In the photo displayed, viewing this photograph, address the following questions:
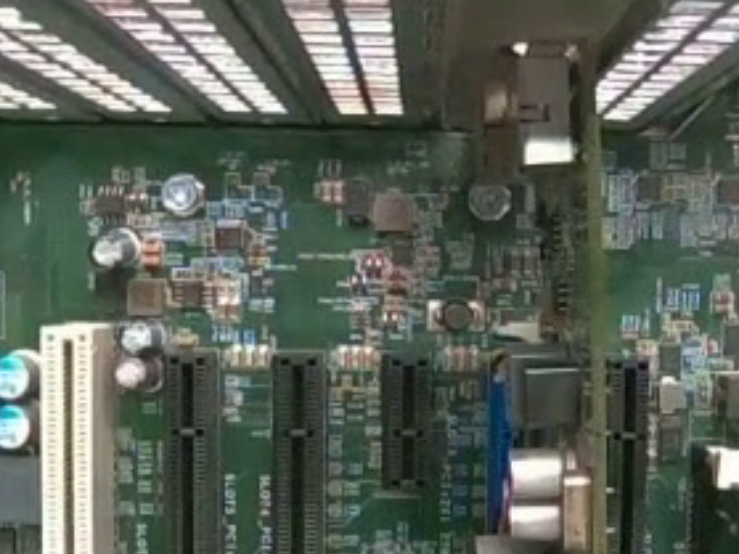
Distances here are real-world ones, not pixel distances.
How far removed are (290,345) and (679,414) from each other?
77 millimetres

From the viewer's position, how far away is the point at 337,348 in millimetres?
203

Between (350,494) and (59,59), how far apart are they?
98 mm

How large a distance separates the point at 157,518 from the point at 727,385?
11.3 centimetres

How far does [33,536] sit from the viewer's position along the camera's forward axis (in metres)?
0.206

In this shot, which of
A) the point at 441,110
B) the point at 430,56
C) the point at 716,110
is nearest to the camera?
the point at 430,56

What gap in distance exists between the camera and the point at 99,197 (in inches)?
8.08

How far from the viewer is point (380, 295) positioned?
0.202 metres

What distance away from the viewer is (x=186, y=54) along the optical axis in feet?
0.466

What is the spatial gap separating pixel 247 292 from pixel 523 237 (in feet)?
0.178

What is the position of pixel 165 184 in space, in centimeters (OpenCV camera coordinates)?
(-3.8, -1.7, 20.5)

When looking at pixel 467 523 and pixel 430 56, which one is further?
pixel 467 523

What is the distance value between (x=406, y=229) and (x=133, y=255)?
0.171ft

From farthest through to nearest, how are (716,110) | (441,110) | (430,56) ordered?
1. (716,110)
2. (441,110)
3. (430,56)

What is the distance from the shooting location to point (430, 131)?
7.96 inches

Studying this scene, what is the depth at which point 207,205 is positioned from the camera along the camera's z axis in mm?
205

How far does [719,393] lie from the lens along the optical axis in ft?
0.650

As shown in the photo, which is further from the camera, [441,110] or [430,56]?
[441,110]

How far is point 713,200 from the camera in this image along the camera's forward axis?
199mm

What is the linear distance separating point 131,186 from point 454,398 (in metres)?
0.074

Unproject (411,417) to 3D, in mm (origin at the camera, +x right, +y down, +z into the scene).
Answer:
(8, 26, 192)

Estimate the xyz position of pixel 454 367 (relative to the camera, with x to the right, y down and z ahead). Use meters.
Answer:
(0.017, 0.018, 0.201)
